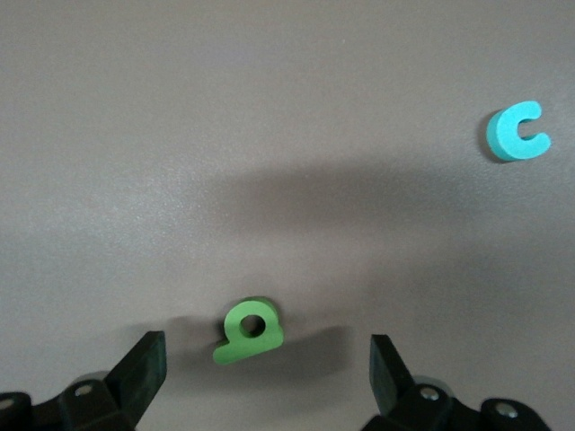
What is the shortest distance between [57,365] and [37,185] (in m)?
0.084

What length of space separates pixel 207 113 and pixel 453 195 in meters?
0.117

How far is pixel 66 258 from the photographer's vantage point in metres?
0.158

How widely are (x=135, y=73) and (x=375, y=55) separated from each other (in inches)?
4.22

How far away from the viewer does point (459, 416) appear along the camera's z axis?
0.331 ft

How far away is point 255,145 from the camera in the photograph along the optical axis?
15.6 cm

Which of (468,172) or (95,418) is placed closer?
(95,418)

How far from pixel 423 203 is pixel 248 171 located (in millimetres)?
81

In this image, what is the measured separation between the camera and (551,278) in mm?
160

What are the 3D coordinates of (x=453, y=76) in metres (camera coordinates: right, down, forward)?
(0.073, -0.064, 0.155)

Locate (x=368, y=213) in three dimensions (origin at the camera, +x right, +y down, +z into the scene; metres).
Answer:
(0.036, -0.003, 0.158)

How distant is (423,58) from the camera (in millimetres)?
155

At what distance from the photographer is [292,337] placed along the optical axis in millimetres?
161

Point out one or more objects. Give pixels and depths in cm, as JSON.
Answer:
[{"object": "matte brown table", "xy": [269, 135], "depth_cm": 15.6}]

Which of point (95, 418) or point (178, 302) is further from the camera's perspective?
point (178, 302)

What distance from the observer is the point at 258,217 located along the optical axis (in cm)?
15.8

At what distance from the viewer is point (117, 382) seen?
11.5 centimetres
